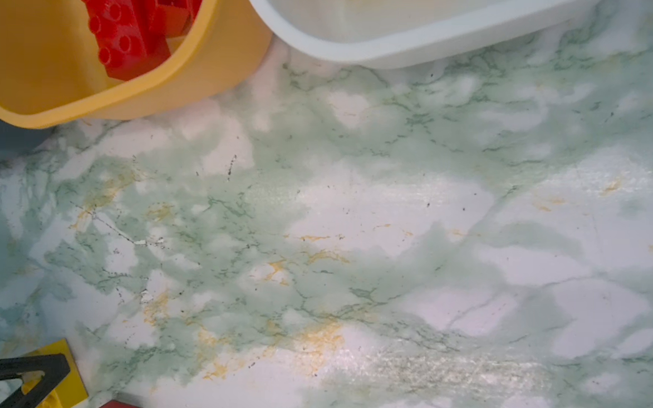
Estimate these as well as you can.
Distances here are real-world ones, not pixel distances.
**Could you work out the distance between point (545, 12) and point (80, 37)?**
26.6 centimeters

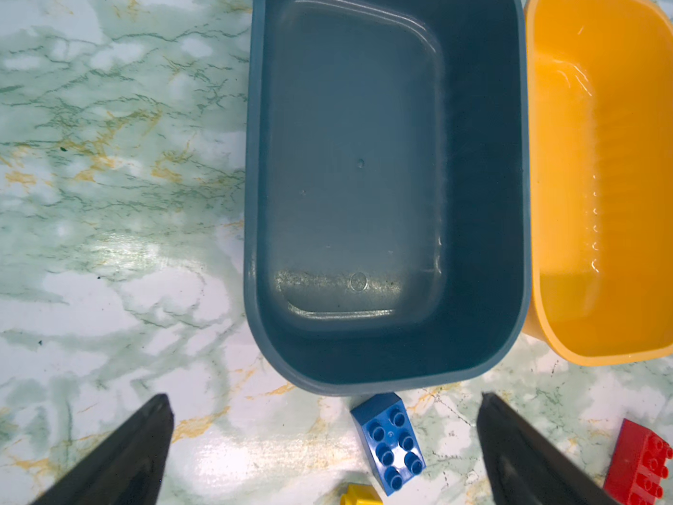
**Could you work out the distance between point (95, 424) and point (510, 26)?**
33.1 centimeters

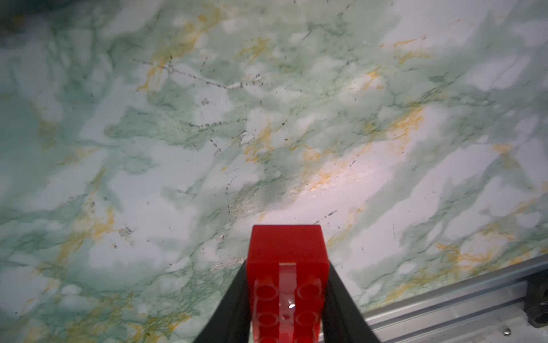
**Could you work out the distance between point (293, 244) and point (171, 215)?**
12.2 centimeters

